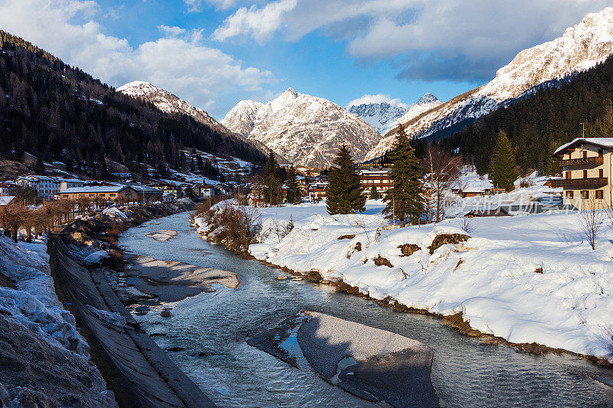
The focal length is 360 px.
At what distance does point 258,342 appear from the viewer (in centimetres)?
1839

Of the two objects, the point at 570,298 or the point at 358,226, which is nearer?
the point at 570,298

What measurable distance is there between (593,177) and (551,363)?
1344 inches

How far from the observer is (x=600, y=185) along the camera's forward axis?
130 ft

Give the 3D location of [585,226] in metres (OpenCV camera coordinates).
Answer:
(20.95, 1.72, 26.75)

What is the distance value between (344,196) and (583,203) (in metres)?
28.7

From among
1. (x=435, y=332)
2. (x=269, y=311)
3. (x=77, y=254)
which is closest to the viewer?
(x=435, y=332)

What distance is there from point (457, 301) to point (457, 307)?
0.72 m

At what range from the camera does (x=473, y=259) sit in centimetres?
2467

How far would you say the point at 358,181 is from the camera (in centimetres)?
5466

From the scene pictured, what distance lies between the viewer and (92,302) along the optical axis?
22.4m

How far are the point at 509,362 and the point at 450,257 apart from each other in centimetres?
1122

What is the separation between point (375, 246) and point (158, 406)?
23.7 m

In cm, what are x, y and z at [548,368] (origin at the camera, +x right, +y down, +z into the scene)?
(1010, 688, 1490)

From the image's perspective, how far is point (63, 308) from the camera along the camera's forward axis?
50.6 ft

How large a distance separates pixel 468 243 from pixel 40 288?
87.6 ft

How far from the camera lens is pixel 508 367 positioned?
15180 mm

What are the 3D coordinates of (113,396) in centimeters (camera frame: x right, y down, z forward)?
(-518, 517, 959)

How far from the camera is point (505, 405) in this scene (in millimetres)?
12453

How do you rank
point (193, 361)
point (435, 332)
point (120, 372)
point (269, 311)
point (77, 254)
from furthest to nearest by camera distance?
point (77, 254), point (269, 311), point (435, 332), point (193, 361), point (120, 372)

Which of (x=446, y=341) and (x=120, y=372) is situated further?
(x=446, y=341)

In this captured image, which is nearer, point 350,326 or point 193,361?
point 193,361

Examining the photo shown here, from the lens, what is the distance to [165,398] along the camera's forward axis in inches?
476
